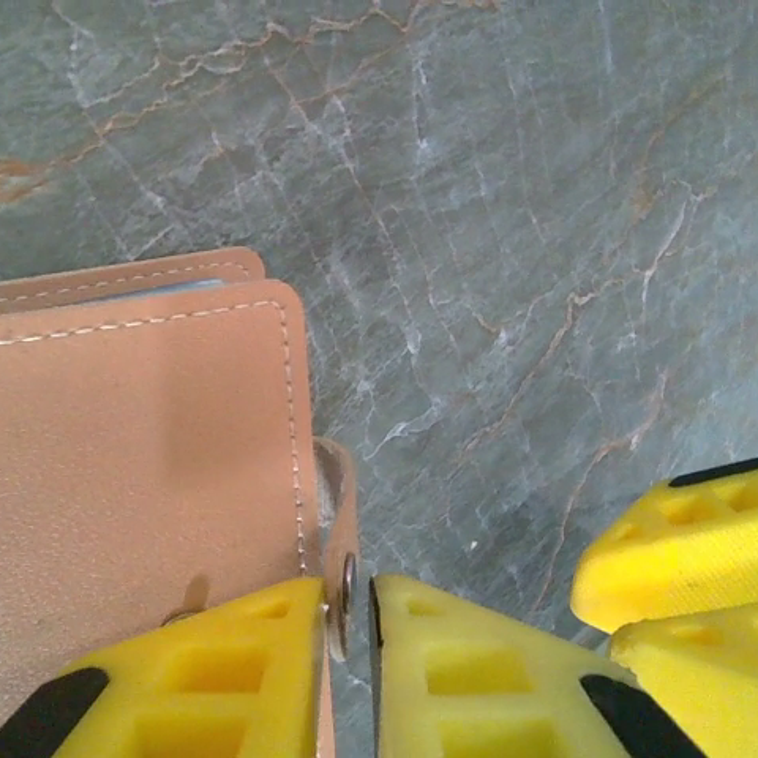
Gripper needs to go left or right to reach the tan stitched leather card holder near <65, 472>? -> Left.
